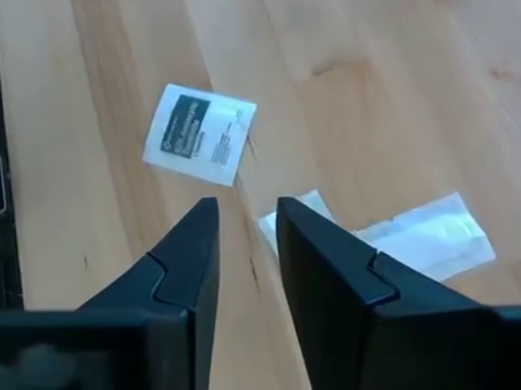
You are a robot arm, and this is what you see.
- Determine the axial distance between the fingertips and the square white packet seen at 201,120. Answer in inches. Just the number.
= 5.8
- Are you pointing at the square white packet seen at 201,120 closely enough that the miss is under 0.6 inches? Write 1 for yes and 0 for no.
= 0
